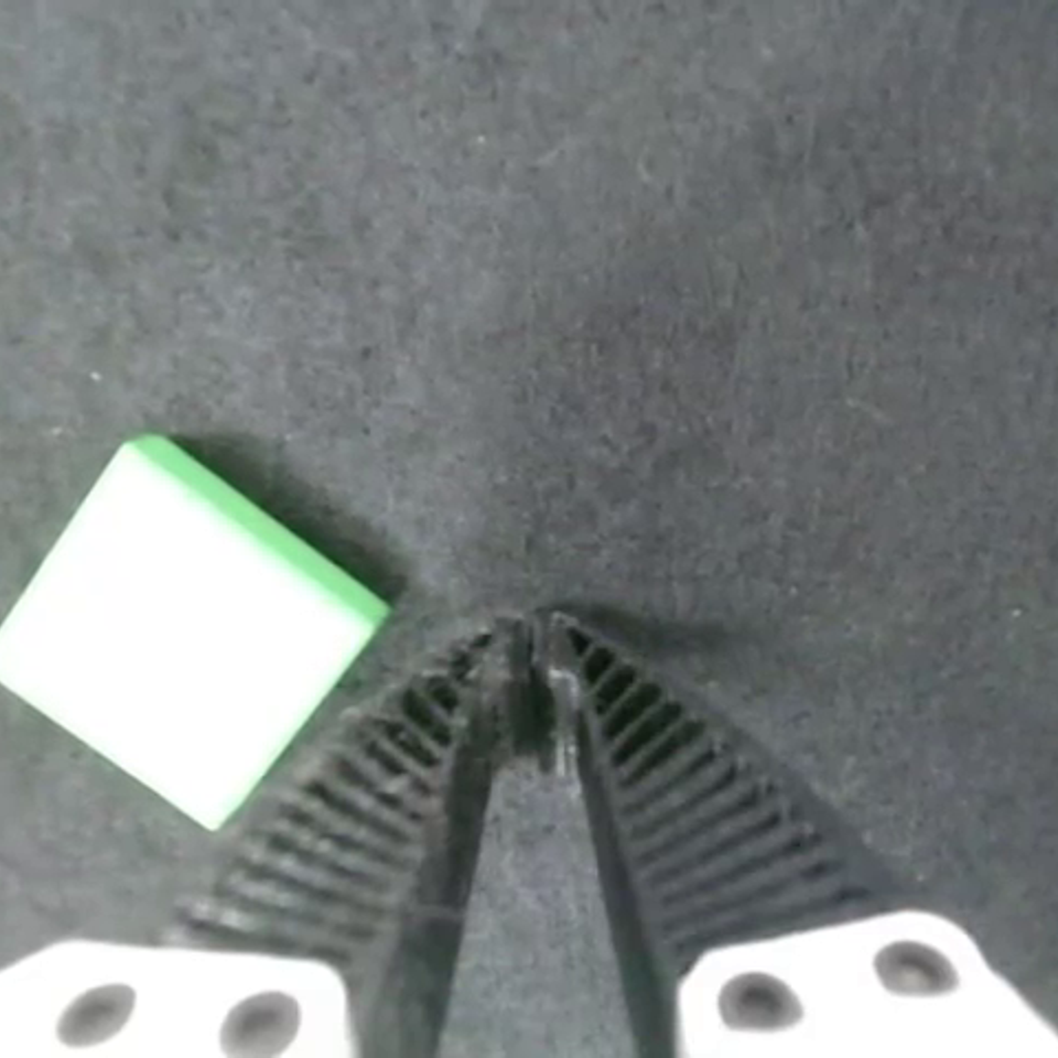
### How wide is the green square @ (181, 633) where the fingers would close on it?
3.5cm

### The green square @ (181, 633) — depth?
11.8cm

